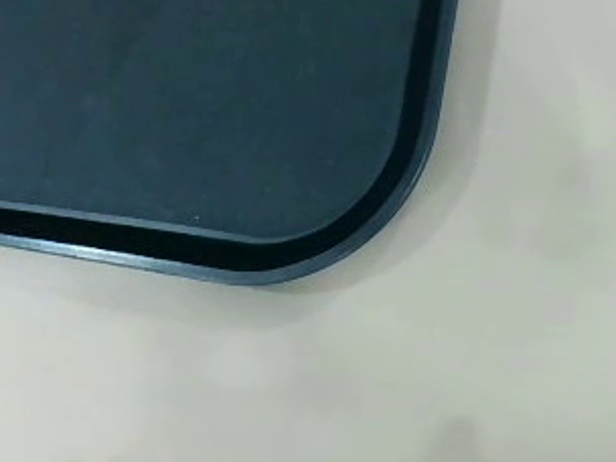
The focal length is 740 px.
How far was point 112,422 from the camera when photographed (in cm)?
25.0

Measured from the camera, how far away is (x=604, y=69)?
21.8cm

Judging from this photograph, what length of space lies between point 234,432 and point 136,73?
0.133m

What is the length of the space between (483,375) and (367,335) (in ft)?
0.126

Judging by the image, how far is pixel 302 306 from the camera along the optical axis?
0.235 metres

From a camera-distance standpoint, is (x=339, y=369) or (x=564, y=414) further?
(x=339, y=369)

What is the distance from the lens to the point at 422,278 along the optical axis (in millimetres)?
225

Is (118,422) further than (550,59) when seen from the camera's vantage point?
Yes

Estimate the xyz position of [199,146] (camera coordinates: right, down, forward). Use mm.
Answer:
(-38, -29, 251)

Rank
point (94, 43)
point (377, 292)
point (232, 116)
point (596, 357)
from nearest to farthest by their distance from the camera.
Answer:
point (596, 357) → point (377, 292) → point (232, 116) → point (94, 43)

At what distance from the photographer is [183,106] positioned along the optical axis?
0.256 m

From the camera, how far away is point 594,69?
0.718 ft

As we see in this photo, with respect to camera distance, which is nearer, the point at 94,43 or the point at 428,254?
the point at 428,254

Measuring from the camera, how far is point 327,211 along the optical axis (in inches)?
9.22

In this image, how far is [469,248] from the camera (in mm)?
222

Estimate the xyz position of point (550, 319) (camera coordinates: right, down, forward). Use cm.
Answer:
(7.3, 2.6, 21.2)

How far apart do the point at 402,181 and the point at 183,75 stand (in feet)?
0.302

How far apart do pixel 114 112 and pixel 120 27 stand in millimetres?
35

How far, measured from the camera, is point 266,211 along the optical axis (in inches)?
9.45

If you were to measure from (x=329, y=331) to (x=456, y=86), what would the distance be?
89 millimetres

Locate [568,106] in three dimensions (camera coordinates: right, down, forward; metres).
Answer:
(0.081, -0.041, 0.220)

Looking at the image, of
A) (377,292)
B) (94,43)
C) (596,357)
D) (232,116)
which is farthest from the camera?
(94,43)
